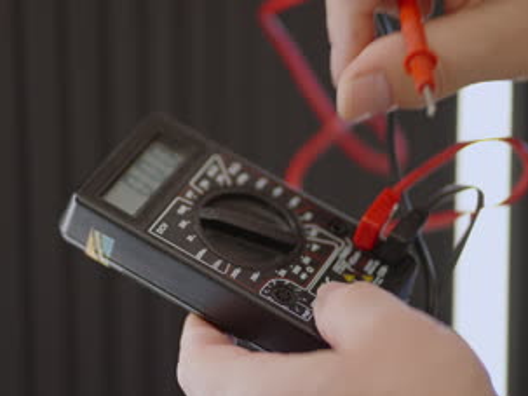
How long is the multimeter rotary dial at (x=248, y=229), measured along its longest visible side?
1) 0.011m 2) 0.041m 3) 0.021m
2)
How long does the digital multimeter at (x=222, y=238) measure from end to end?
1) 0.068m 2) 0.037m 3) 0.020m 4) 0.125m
4)
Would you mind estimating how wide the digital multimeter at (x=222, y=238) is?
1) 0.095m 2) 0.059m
2)
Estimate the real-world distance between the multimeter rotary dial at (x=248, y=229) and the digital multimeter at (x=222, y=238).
0.010m
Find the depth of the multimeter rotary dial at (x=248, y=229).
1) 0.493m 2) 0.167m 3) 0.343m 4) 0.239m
1)
